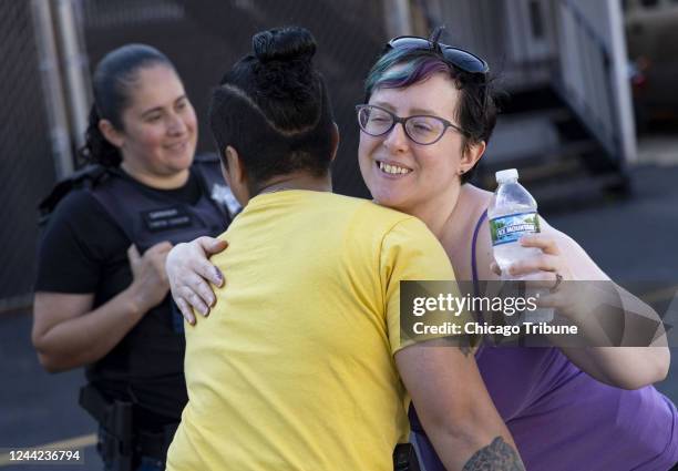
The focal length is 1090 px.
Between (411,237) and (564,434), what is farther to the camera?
(564,434)

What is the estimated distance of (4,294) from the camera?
9.72 metres

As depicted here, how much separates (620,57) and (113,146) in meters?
11.2

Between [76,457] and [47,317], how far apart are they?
1.29 m

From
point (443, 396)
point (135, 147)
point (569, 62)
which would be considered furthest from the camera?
point (569, 62)

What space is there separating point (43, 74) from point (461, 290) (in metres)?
8.20

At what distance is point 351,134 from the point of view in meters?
11.2

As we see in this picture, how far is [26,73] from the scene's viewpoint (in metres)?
9.74

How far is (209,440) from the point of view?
7.15ft

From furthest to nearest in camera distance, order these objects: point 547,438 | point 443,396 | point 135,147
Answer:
point 135,147 → point 547,438 → point 443,396

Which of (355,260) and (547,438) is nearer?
(355,260)

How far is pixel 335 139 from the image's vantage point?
2.39 meters

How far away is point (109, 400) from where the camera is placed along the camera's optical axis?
3506 millimetres

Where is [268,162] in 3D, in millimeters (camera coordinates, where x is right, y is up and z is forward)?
(-150, 156, 2314)

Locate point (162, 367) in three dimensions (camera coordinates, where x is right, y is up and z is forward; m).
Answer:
(-0.56, -0.42, 3.45)

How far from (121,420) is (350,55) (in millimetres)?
8339

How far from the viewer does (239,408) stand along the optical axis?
214 cm

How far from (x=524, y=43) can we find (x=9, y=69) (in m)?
7.86

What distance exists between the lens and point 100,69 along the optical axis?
3820 millimetres

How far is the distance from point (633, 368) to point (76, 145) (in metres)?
8.31

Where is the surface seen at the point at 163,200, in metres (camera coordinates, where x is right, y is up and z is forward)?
(-0.59, 0.12, 3.67)

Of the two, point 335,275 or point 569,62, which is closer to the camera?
point 335,275

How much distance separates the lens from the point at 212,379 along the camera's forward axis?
86.9 inches
